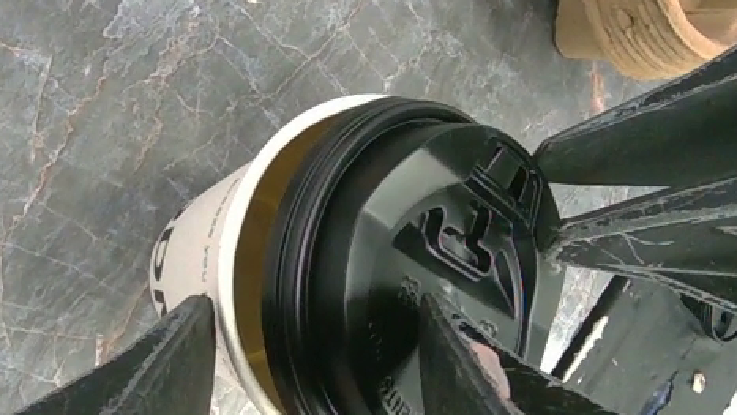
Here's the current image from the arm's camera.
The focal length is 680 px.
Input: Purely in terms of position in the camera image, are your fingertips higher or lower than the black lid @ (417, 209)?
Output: lower
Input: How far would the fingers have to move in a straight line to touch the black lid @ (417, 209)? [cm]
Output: approximately 3.2 cm
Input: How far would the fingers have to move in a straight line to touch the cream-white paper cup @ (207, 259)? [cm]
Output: approximately 2.8 cm
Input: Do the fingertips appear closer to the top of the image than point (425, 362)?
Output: yes
